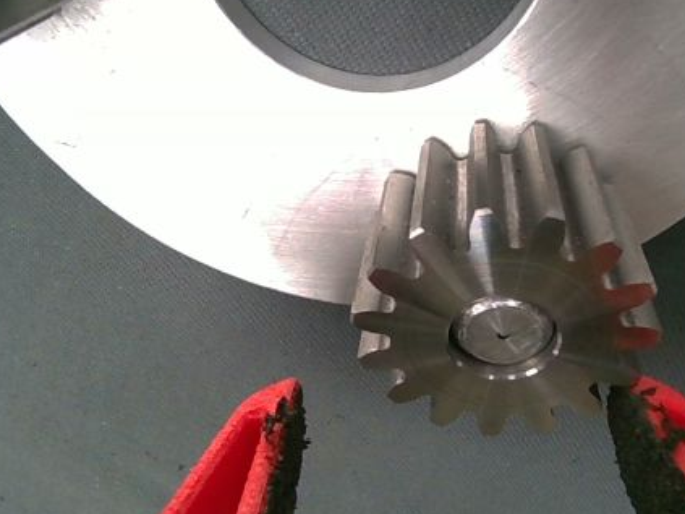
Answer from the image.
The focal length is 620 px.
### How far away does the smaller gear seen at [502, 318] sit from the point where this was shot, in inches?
3.2 in

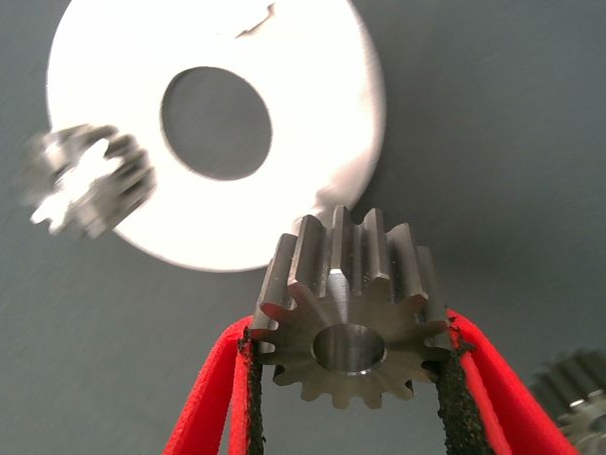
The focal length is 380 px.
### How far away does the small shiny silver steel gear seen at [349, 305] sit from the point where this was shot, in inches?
2.9 in

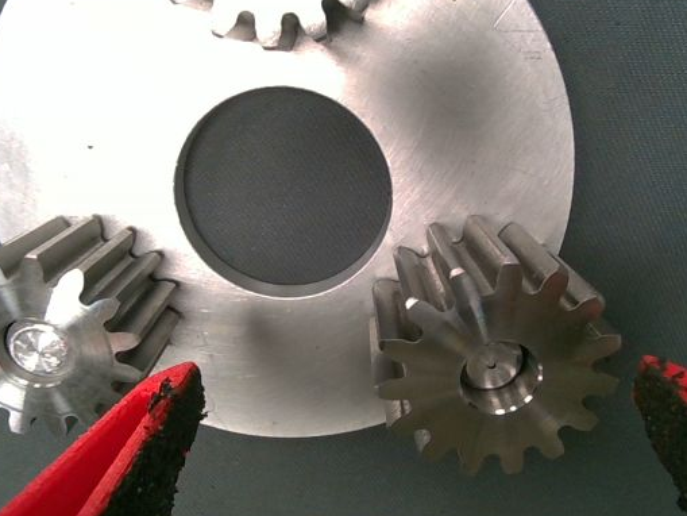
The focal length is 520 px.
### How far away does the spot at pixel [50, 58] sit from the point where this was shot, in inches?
4.4 in

